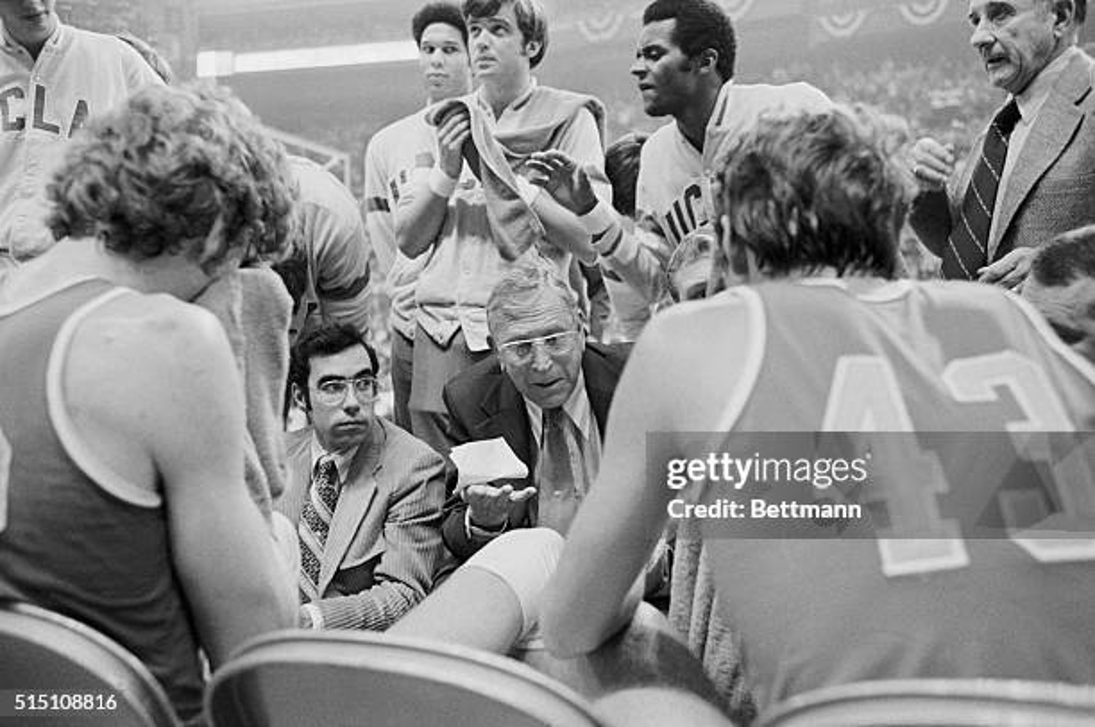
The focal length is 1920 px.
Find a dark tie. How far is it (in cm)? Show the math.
Location: (979, 201)
Endpoints: (958, 278), (1013, 99)
Apparent span = √((1013 − 958)² + (278 − 99)²) = 187 px
True span ≈ 36.5 cm
Depth = focal length × true span ÷ apparent span = 1920 × 36.5 ÷ 187 = 374.8 cm
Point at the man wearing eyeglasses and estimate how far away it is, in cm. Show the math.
Location: (356, 493)
Endpoints: (331, 328), (378, 629)
Apparent span = √((378 − 331)² + (629 − 328)²) = 305 px
True span ≈ 56.5 cm
Depth = focal length × true span ÷ apparent span = 1920 × 56.5 ÷ 305 = 355.7 cm
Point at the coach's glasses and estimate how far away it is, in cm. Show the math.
Location: (544, 342)
Endpoints: (500, 353), (577, 339)
Apparent span = √((577 − 500)² + (353 − 339)²) = 78 px
True span ≈ 15.0 cm
Depth = focal length × true span ÷ apparent span = 1920 × 15.0 ÷ 78 = 369.2 cm
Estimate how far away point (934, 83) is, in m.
4.73
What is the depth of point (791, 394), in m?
2.26
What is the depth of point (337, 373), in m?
3.79
